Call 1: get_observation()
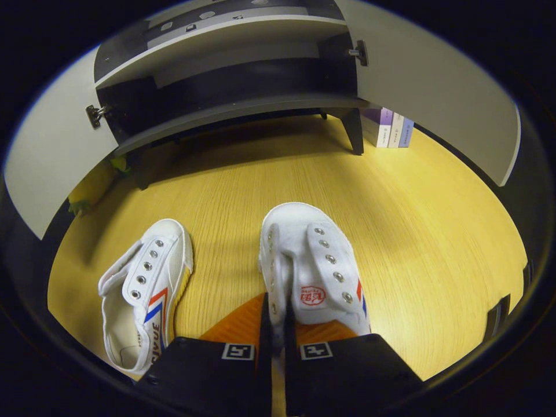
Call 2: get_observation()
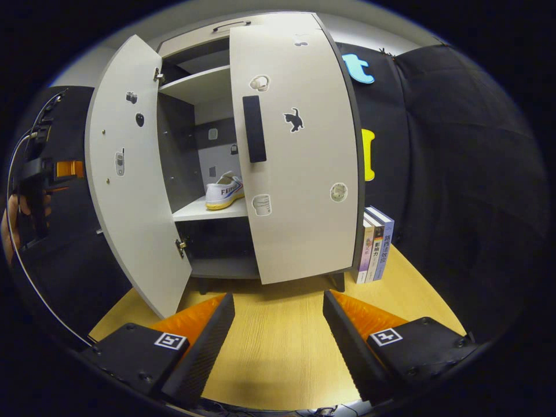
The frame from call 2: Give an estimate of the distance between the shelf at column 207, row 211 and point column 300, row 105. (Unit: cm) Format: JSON {"value_cm": 36.8}
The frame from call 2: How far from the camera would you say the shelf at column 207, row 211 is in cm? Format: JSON {"value_cm": 46.6}
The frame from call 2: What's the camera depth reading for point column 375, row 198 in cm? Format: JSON {"value_cm": 89.5}
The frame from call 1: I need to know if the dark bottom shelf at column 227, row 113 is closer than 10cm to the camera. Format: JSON {"value": false}
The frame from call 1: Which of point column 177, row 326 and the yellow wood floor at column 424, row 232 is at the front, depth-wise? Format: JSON {"value": "point column 177, row 326"}
